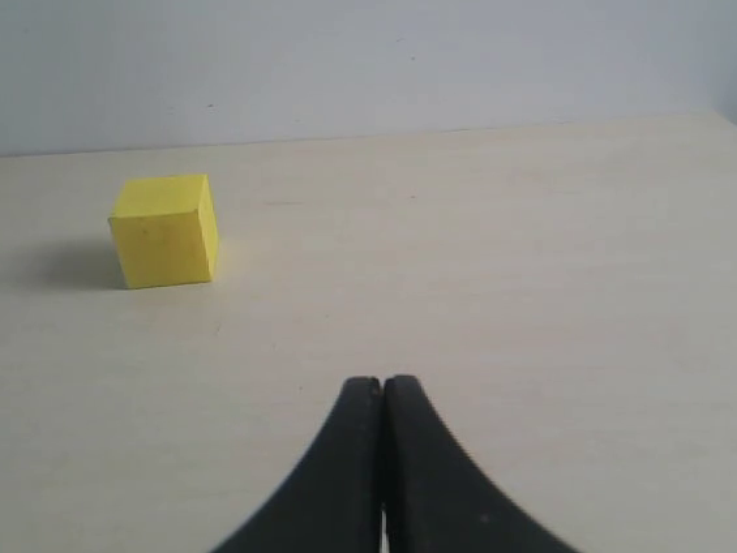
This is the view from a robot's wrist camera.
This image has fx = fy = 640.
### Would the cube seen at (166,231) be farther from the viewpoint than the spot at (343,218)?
No

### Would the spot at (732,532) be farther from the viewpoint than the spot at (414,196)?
No

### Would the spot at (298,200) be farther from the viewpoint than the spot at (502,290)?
Yes

